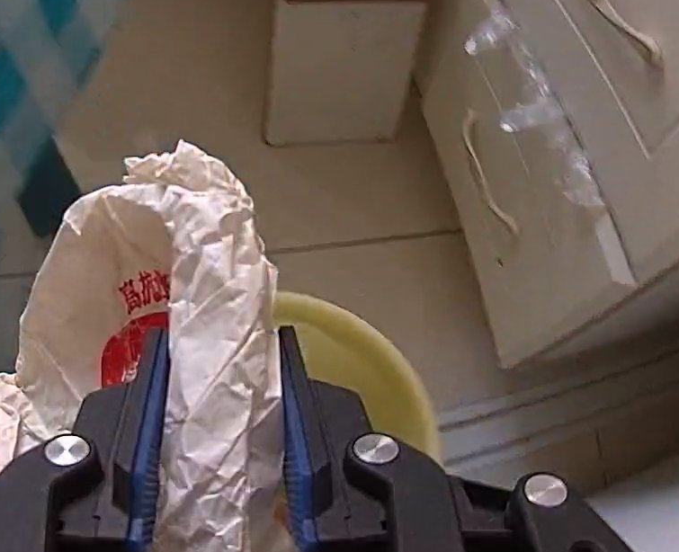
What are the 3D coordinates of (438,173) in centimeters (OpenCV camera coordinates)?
(13.5, -13.4, 72.7)

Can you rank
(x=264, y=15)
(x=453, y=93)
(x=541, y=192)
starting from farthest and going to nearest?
1. (x=264, y=15)
2. (x=453, y=93)
3. (x=541, y=192)

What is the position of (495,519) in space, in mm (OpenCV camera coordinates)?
(25, 37, 76)

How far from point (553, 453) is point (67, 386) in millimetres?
610

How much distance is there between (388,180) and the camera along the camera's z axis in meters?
0.71

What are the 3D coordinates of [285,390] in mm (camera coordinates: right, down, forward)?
(-9, 20, 97)

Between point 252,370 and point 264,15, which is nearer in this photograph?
point 252,370

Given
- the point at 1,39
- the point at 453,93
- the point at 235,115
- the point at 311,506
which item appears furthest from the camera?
the point at 235,115

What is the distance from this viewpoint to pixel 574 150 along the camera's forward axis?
1.273 ft

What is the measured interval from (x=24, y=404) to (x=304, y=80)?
537mm

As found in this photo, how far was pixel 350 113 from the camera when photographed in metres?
0.67

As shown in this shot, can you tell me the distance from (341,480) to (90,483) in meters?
0.04

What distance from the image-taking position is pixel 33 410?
0.459 ft

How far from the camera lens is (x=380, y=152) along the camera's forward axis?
723 mm

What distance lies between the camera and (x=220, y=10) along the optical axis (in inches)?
30.58

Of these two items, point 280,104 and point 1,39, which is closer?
point 1,39

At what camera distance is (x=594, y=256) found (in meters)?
0.38

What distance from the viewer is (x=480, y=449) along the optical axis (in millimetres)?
601

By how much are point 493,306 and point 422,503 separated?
50.2 cm

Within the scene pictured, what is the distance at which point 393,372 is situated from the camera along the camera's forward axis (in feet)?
1.16

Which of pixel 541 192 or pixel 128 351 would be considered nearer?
pixel 128 351

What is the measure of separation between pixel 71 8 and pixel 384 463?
49.8 cm

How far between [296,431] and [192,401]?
18mm
